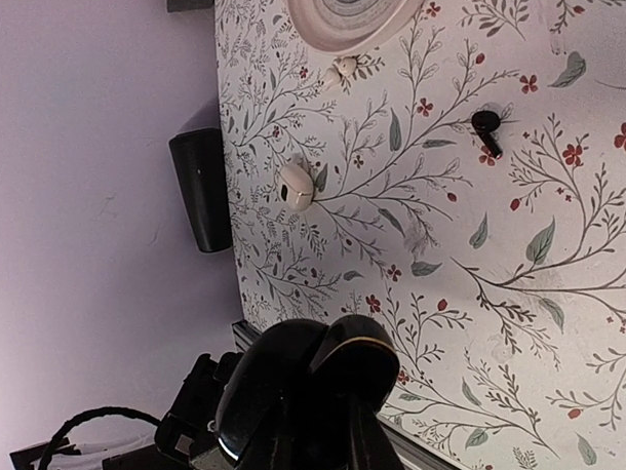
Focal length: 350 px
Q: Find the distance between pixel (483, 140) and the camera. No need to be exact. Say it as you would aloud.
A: Twenty centimetres.
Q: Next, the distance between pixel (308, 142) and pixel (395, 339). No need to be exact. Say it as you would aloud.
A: Twenty-two centimetres.
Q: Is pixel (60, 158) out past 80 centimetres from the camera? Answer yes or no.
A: No.
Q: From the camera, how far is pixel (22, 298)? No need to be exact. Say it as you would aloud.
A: Forty-seven centimetres.
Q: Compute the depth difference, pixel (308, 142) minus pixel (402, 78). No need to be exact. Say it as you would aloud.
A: Twelve centimetres.
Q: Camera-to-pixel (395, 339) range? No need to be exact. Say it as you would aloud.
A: Thirty-one centimetres.
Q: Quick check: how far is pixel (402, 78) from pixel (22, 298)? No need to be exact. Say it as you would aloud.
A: Sixty-seven centimetres.
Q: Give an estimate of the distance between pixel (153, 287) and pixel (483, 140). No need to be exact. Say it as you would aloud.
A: Sixty centimetres.
